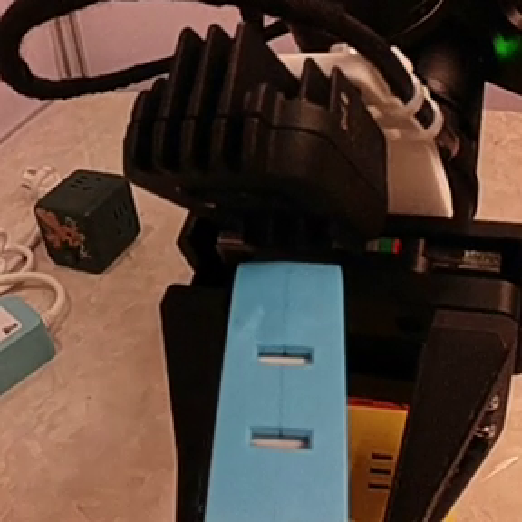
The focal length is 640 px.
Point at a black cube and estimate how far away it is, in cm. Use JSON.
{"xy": [89, 223], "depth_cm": 45.1}
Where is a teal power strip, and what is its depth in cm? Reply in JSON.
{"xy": [0, 345], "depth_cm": 37.7}
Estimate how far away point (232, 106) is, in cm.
8.9
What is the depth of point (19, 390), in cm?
38.6
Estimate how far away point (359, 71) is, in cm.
10.8
